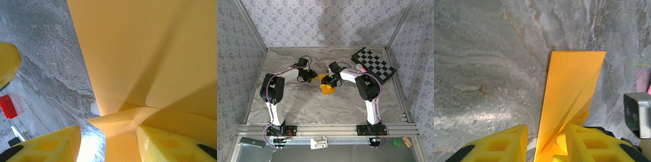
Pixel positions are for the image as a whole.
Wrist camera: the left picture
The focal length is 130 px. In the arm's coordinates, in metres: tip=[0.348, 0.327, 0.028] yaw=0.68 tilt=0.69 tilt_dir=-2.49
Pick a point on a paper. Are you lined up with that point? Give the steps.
Paper: pixel (135, 50)
Going straight down, the gripper lands at: (116, 125)
Gap right in the image ≈ 0.010 m
Gap up in the image ≈ 0.056 m
Image right, in the arm's axes = (cos(yaw), sin(yaw)) = (cos(0.68), sin(0.68)) = (0.778, 0.629)
Image up, in the arm's axes = (-sin(yaw), cos(yaw)) = (-0.629, 0.778)
Move = gap right * image right + gap up * image up = 0.010 * (0.778, 0.629) + 0.056 * (-0.629, 0.778) = (-0.027, 0.050) m
Target = tip + move = (0.348, 0.327) + (-0.027, 0.050) = (0.321, 0.377) m
Distance to move = sqrt((-0.027)^2 + 0.050^2) = 0.057 m
Lined up (within 0.02 m)? 0.057 >= 0.02, so no
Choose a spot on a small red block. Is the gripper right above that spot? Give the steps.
Small red block: pixel (8, 106)
Going straight down, the gripper lands at: (116, 125)
Gap right in the image ≈ -0.365 m
Gap up in the image ≈ -0.138 m (as if seen from straight overhead; perspective puts the point's pixel above the landing spot)
Image right, in the arm's axes = (cos(yaw), sin(yaw)) = (cos(0.68), sin(0.68)) = (0.778, 0.629)
Image up, in the arm's axes = (-sin(yaw), cos(yaw)) = (-0.629, 0.778)
Move = gap right * image right + gap up * image up = -0.365 * (0.778, 0.629) + (-0.138) * (-0.629, 0.778) = (-0.197, -0.337) m
Target = tip + move = (0.348, 0.327) + (-0.197, -0.337) = (0.151, -0.010) m
Distance to move = sqrt((-0.197)^2 + (-0.337)^2) = 0.390 m
Lined up (within 0.02 m)? 0.390 >= 0.02, so no
